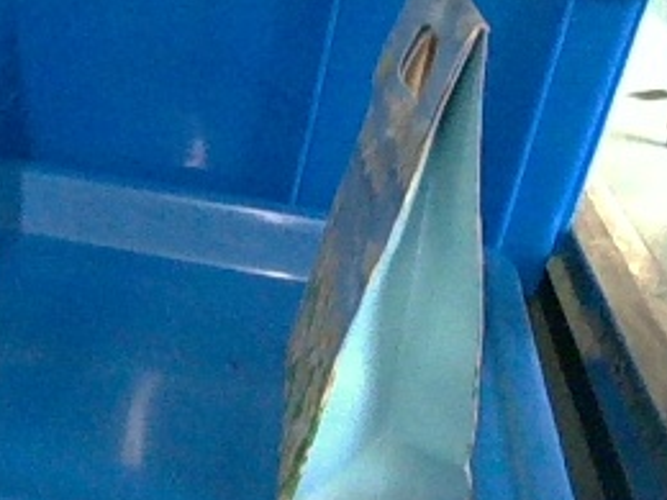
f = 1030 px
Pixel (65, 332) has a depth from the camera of 0.40 metres.
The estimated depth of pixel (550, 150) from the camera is 0.49 metres.
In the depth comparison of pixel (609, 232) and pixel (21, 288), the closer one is pixel (21, 288).
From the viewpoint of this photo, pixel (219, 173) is 0.49 metres away.
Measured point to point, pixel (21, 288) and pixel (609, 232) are 0.29 metres apart.
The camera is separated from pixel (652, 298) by 0.49 metres.
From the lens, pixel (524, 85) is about 0.47 metres away.
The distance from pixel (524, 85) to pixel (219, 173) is 0.14 metres.
